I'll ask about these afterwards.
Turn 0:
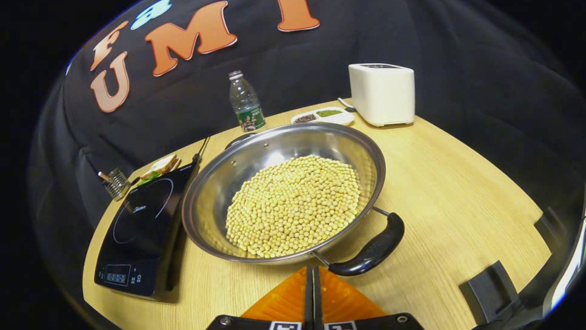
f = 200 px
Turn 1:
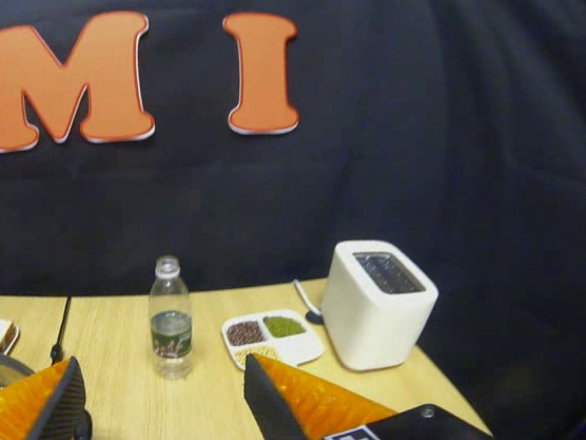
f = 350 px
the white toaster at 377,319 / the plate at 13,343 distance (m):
0.57
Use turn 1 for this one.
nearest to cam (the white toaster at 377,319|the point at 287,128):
white toaster at 377,319
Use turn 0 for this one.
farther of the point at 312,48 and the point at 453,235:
point at 312,48
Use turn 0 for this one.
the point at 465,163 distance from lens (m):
0.23
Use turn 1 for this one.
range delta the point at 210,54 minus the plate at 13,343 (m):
0.19
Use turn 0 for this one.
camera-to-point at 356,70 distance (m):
0.38
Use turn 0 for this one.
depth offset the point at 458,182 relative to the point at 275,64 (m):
-0.42
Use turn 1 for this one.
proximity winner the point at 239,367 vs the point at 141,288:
point at 239,367
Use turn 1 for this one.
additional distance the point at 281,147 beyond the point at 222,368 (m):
0.24
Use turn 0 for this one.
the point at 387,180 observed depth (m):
0.25
